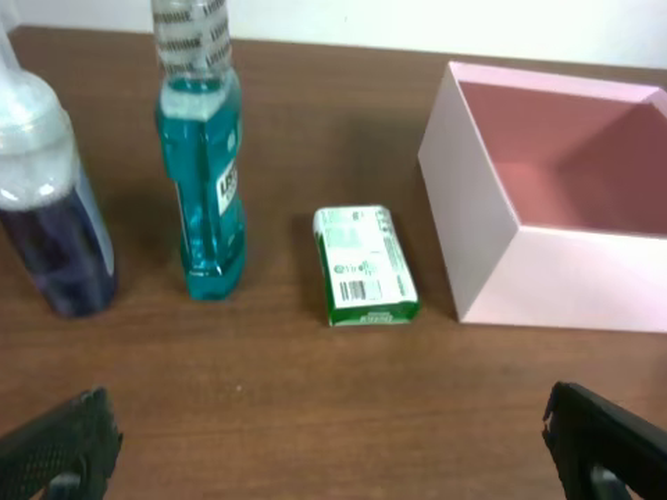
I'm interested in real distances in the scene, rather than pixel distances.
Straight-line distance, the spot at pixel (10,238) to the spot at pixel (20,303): 7.0 centimeters.
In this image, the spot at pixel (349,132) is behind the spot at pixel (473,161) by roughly 13.8 centimeters.
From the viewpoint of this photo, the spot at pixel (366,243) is 30.3 centimeters away.
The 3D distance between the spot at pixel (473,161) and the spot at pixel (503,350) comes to 12.8 centimeters.
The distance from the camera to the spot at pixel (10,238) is 22.6 centimeters.
